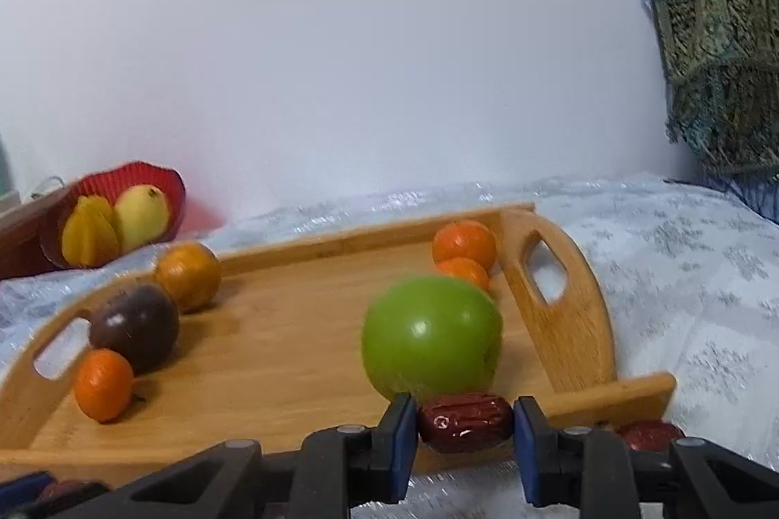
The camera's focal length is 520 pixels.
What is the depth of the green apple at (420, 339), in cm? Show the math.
True size ≈ 5.9 cm
Edge pixels: (362, 352), (501, 323)
Size in pixels = √((501 - 362)² + (352 - 323)²) = 142 px
Distance from the camera = focal length · true size / size in pixels = 520 · 5.9 / 142 = 21.6 cm
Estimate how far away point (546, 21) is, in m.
0.671
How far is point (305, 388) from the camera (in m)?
0.252
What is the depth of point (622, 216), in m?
0.467
